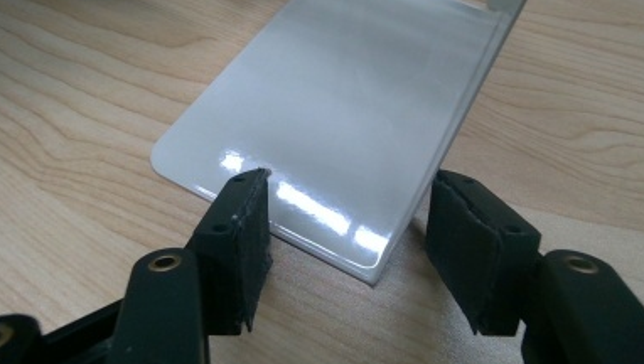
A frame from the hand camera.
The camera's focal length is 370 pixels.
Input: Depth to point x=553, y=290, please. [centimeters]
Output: 5.9cm
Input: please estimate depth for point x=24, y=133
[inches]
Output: 5.0in
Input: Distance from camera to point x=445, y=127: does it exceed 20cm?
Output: no
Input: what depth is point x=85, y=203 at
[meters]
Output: 0.114m
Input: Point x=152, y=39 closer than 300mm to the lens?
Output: yes
